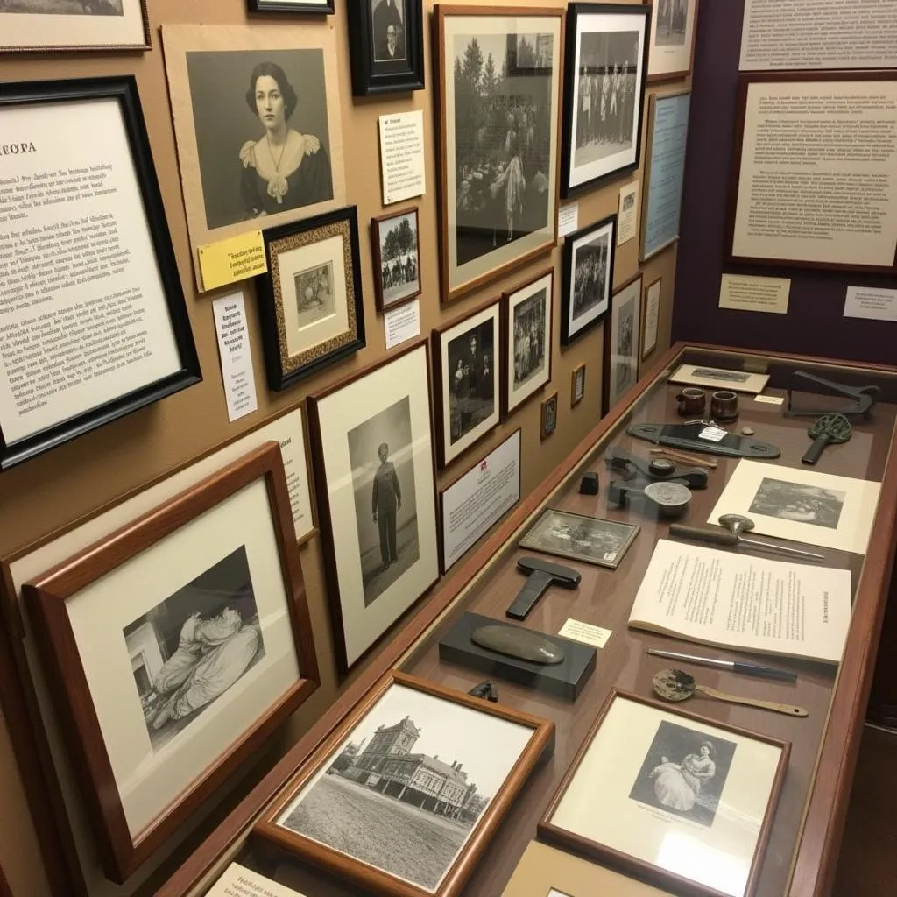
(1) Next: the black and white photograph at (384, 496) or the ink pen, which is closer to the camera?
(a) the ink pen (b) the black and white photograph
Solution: (a)
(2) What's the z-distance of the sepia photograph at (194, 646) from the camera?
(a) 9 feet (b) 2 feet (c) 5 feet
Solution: (c)
